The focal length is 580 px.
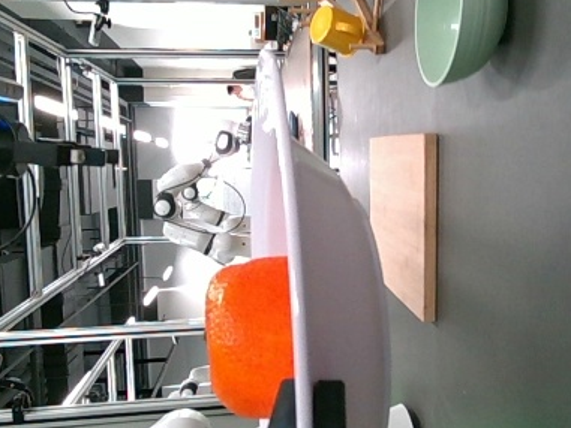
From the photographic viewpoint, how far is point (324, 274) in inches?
6.47

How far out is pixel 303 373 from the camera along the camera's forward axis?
141 millimetres

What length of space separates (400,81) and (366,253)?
0.715 meters

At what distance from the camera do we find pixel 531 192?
1.506ft

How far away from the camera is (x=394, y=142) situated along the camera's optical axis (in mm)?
831

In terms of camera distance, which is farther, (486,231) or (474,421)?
(474,421)

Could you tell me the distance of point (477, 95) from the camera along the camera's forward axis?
56.5 cm

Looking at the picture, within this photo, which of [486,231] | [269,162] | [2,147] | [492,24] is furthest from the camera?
[2,147]

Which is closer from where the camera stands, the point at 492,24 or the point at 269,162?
the point at 269,162

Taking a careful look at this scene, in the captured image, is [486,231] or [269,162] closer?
[269,162]

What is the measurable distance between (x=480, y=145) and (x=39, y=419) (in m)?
1.263

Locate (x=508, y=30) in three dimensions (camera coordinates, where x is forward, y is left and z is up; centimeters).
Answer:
(48.9, -19.5, 16.0)

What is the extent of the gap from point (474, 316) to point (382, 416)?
0.452 m

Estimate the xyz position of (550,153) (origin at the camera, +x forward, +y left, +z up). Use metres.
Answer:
(0.425, -0.203, 0.046)

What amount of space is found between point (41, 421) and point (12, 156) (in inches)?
34.68

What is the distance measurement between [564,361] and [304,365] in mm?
342

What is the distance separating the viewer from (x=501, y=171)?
514 millimetres

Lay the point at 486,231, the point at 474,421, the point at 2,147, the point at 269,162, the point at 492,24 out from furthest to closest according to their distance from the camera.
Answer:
the point at 2,147, the point at 474,421, the point at 486,231, the point at 492,24, the point at 269,162

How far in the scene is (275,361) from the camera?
0.227m

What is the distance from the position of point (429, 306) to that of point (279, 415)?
23.83 inches

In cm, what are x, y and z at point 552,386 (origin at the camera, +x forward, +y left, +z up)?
(42.8, -20.6, -13.4)

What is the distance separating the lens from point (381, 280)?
0.182 metres

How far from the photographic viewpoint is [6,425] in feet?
4.588
